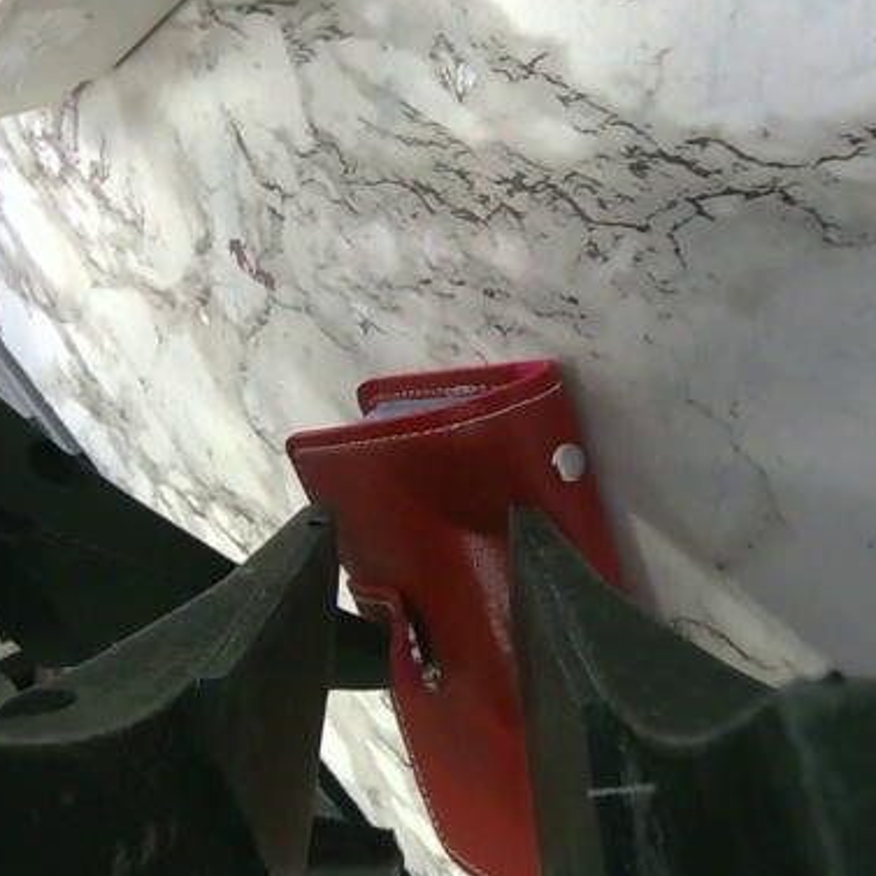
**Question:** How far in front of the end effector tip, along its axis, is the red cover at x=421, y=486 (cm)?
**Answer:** Approximately 1.2 cm.

